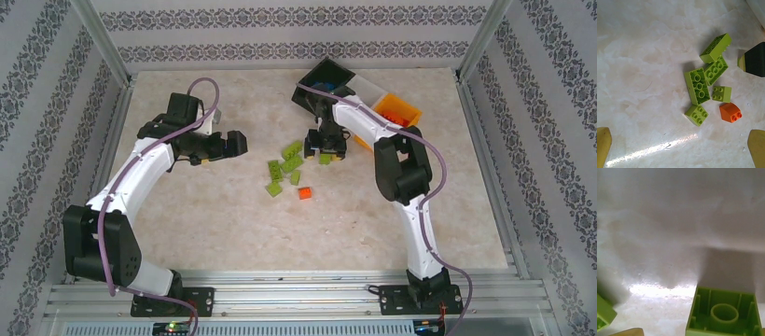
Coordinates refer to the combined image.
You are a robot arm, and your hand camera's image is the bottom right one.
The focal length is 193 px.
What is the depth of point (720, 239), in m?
0.091
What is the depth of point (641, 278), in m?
0.107
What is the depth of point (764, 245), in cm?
8.9
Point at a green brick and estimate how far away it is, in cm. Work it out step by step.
Location: (724, 327)
Edges: (687, 323), (762, 333)
Apparent span = sqrt((762 - 687)**2 + (333 - 323)**2) = 76 px
Actual span ~ 3.1 cm
Depth = focal length * actual span / apparent span = 193 * 3.1 / 76 = 7.9 cm
